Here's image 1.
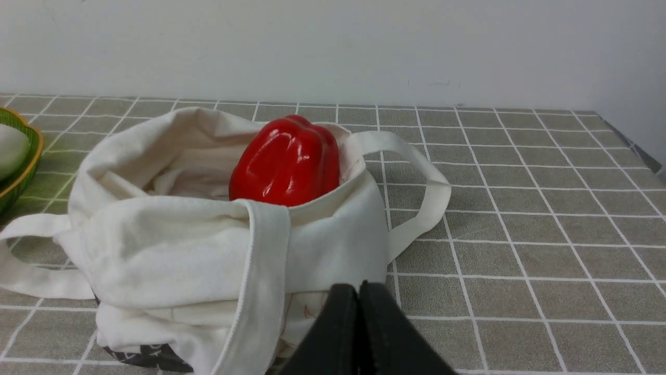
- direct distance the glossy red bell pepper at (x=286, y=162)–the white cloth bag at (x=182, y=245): 103 millimeters
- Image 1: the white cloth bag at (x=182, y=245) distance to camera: 247 millimeters
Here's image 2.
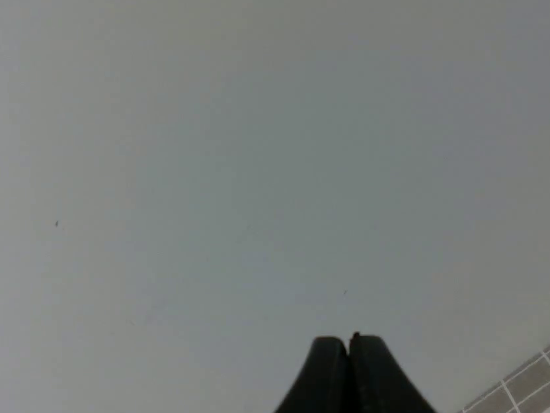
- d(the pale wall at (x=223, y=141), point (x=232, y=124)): 17 millimeters
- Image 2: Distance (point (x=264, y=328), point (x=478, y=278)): 205 millimeters
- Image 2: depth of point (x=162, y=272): 543 millimeters
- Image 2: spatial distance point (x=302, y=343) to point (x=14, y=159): 297 millimeters
